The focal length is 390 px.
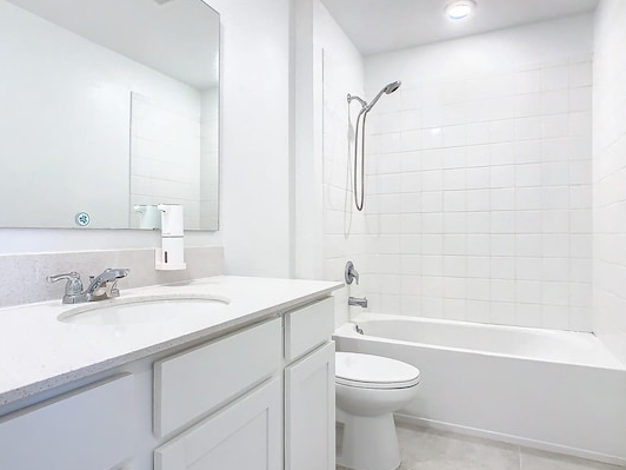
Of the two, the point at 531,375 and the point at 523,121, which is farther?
the point at 523,121

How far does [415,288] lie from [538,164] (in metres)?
1.11

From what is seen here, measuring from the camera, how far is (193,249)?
58.7 inches

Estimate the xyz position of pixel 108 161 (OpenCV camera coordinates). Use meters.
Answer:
(-0.64, -0.23, 1.22)

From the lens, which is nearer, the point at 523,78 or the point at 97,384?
the point at 97,384

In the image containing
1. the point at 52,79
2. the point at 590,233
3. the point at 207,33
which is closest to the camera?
the point at 52,79

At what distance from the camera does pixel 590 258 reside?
2403mm

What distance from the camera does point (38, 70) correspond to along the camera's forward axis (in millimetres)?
1029

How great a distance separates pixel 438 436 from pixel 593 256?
55.3 inches

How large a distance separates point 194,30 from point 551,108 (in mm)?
2161

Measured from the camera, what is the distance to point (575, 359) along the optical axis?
1985mm

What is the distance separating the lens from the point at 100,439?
1.89 ft

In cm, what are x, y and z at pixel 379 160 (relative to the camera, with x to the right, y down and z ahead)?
(49, -55, 295)

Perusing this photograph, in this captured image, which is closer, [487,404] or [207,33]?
[207,33]

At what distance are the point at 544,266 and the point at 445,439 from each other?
1.25 metres

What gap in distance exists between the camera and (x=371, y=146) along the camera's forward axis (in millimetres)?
2964

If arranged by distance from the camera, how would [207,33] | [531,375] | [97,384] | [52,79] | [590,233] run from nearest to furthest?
[97,384] < [52,79] < [207,33] < [531,375] < [590,233]

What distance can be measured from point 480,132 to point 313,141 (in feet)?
3.99

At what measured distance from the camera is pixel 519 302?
256cm

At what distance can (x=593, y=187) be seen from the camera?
7.77ft

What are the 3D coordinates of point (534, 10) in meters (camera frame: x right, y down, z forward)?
(1.30, -1.32, 2.37)

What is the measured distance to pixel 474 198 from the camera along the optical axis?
105 inches

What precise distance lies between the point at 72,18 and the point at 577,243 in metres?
2.72
